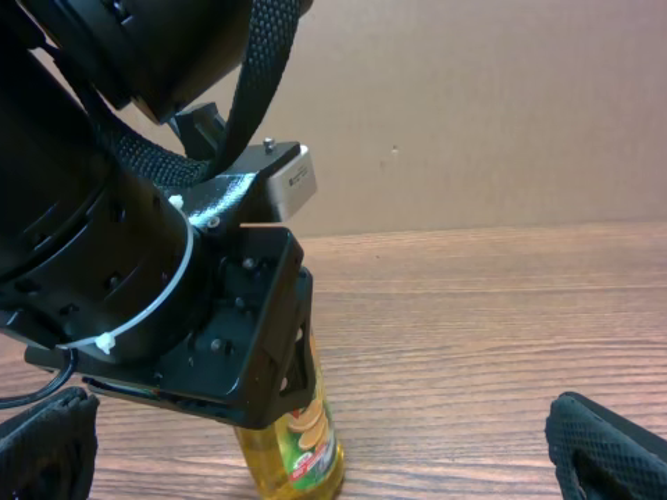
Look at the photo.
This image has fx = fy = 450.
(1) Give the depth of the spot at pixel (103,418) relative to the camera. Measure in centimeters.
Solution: About 35.9 centimeters from the camera.
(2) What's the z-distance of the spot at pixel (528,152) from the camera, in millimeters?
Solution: Its depth is about 573 millimeters.
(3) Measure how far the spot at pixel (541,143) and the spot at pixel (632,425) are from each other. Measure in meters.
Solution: Approximately 0.558 meters.
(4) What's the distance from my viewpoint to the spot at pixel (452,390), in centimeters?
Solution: Looks like 35.1 centimeters.
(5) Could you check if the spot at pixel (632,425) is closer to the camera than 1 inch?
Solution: no
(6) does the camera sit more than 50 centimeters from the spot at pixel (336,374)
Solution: no
